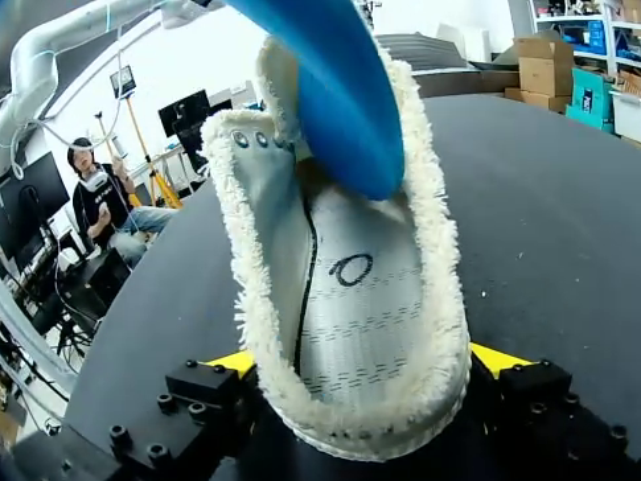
### Checking: how far is point (512,89) from my camera right now?
142.9 centimetres

### Work out which of point (600,259) and point (146,221) is closer to the camera.
point (600,259)

### Check whether the distance from the camera to point (463,50) is below 400 centimetres.
yes

### Please estimate how far point (146,221) lies from point (452,130).
194.2 centimetres

### How far is point (257,124) away from point (600,259)?
20.5 centimetres

### Identify the one closer to the camera: point (212,266) or point (452,130).
point (212,266)

### Find out if point (257,124) is farther than 6.5 centimetres from the camera
yes

